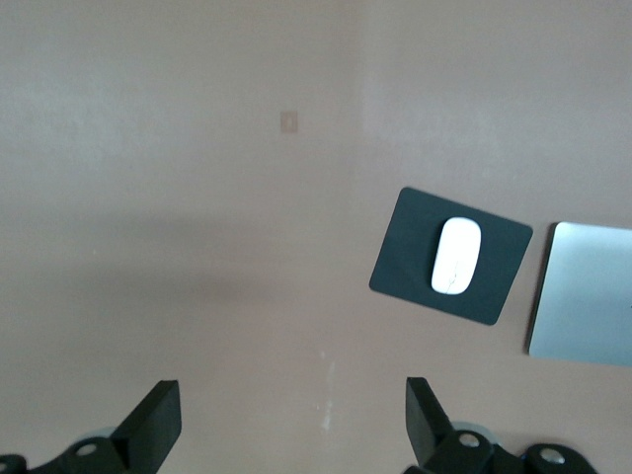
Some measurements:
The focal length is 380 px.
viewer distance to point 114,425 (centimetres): 61.6
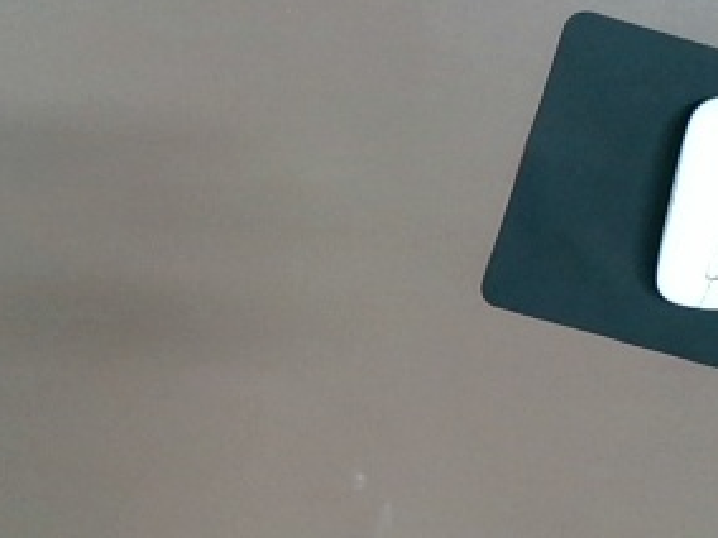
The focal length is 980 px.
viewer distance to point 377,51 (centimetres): 50.1
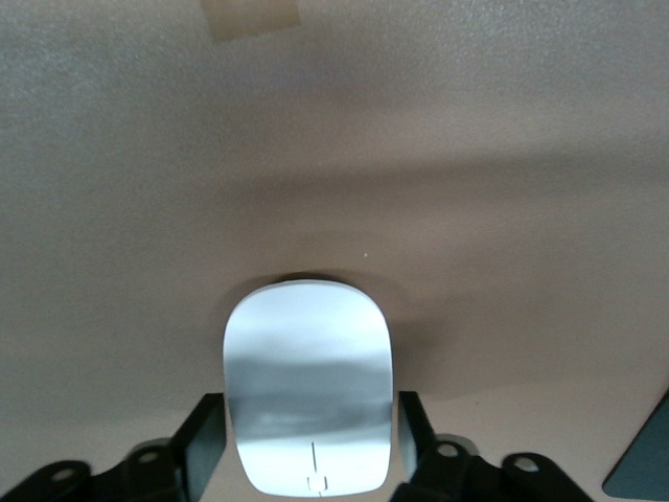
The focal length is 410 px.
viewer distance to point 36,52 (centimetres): 10.5
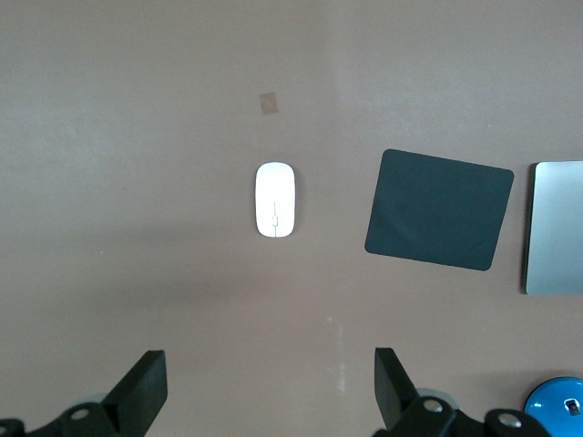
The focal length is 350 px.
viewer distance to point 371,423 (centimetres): 60.2
